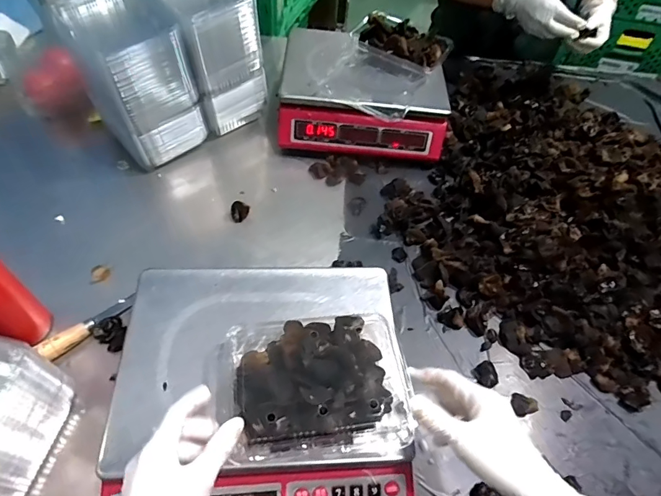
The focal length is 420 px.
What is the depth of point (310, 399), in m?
0.392
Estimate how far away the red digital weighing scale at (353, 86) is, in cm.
77.5
